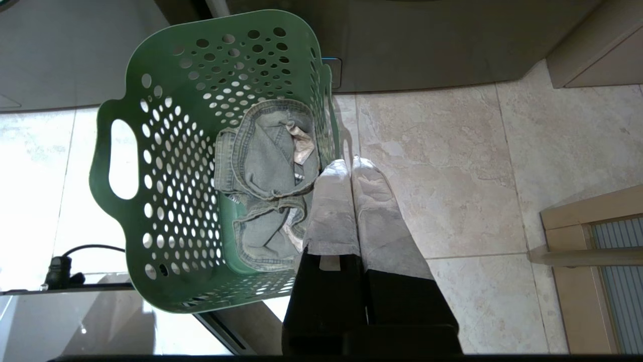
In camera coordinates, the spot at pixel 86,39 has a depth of 56 cm.
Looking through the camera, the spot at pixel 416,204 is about 70 cm away.
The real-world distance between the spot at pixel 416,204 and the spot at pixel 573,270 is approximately 31 cm.
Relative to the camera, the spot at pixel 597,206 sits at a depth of 53 cm.
